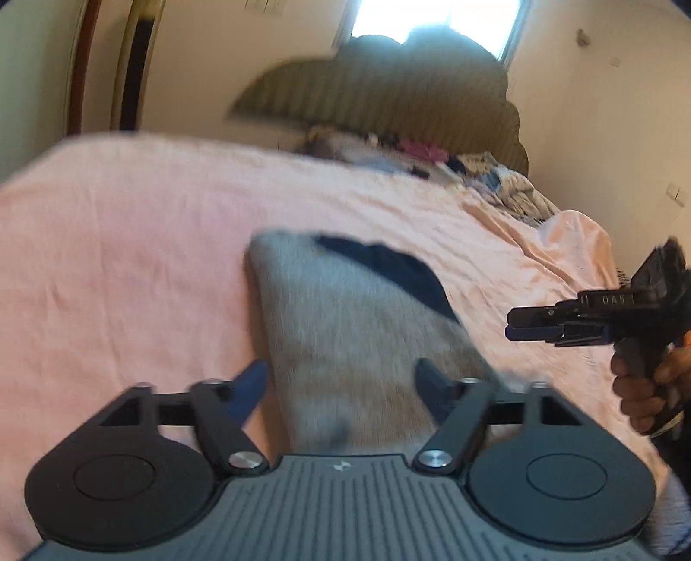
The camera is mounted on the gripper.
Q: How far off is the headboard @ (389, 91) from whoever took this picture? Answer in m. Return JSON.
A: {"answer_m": 1.388}
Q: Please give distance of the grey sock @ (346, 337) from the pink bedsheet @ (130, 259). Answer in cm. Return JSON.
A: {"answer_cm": 23.2}
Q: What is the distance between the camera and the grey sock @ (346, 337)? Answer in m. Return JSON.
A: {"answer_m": 0.243}
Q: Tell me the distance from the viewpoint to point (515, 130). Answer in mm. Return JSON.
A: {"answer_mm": 1790}
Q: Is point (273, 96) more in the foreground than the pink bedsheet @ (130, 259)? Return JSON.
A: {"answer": false}
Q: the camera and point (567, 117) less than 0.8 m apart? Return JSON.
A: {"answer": false}
